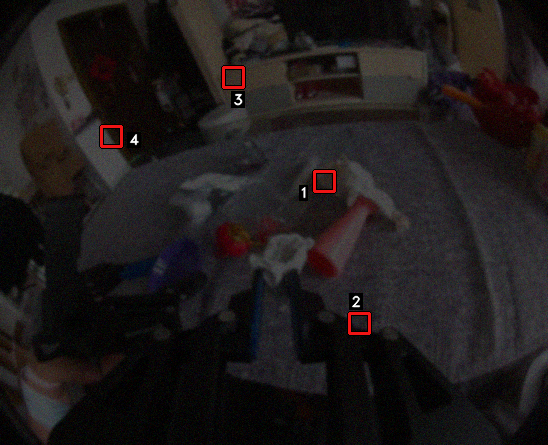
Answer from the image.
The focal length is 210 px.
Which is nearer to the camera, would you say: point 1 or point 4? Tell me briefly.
Looks like point 1.
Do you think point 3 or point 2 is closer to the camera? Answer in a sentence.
Point 2 sits closer.
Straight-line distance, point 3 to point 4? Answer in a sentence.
I'd say 1.162m.
